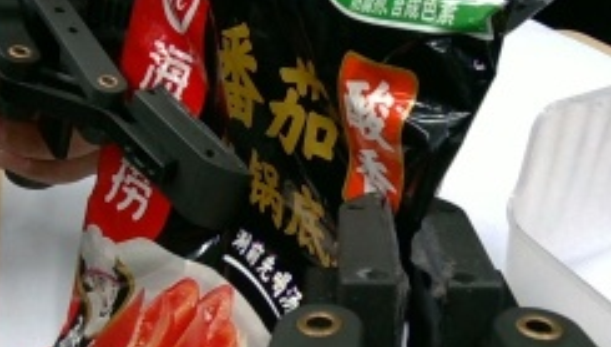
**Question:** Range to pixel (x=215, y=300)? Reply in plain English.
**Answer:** It's roughly 15.1 centimeters from the lens.

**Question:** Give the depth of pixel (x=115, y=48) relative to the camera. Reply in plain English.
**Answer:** The depth is 20.1 centimeters.

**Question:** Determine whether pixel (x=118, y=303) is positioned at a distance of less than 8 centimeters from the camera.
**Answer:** No.

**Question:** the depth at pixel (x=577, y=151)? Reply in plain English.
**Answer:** Close to 23.2 centimeters.

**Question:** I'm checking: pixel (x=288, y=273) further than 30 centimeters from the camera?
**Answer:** No.

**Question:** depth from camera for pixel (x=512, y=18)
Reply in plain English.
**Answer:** 9.0 centimeters.

